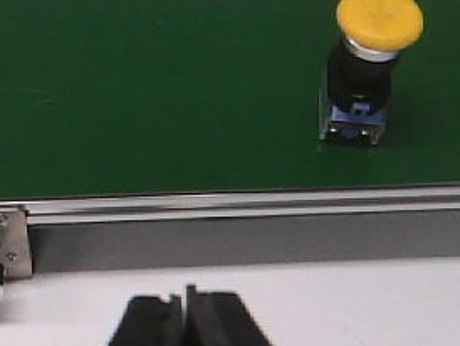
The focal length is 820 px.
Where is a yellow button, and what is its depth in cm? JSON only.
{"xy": [381, 19], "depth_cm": 36.2}
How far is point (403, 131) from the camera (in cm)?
42.1
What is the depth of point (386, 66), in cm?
37.3
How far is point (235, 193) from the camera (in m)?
0.396
